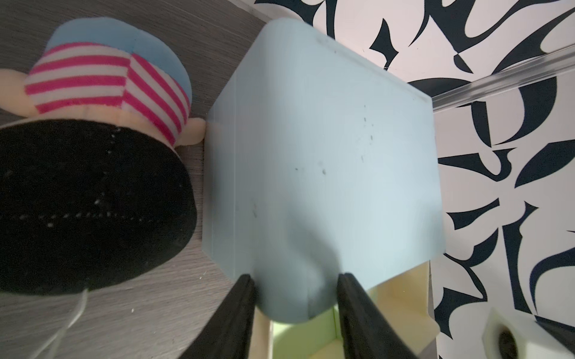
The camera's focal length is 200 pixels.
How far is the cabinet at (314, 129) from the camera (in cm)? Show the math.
Real size ≈ 13.1 cm
Opposite edges: (307, 24), (328, 309)
Size in pixels = sqrt((328 - 307)^2 + (309 - 24)^2) = 286 px
Distance from the camera = focal length * real size / size in pixels = 200 * 13.1 / 286 = 9.2 cm
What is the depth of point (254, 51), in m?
0.11
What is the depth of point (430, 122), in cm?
18.8
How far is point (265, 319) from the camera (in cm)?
8.2
